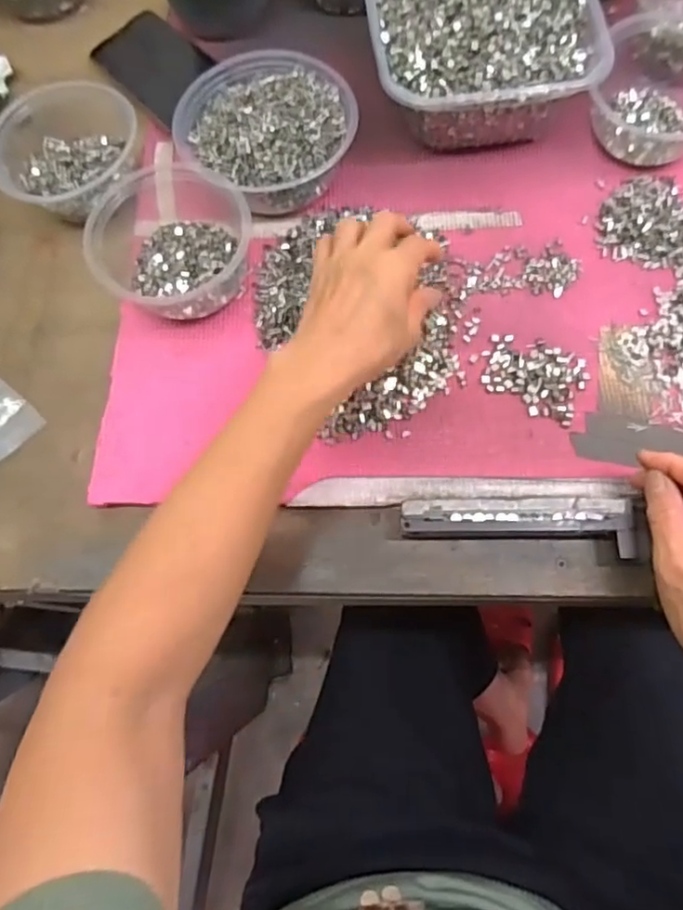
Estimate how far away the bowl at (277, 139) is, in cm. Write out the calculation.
Opposite edges: (190, 85), (325, 189)
Actual size ≈ 13.7 cm
Size in pixels = sqrt((325 - 190)^2 + (189 - 85)^2) = 170 px
Focal length ≈ 630 px
Depth = focal length * actual size / size in pixels = 630 * 13.7 / 170 = 50.8 cm
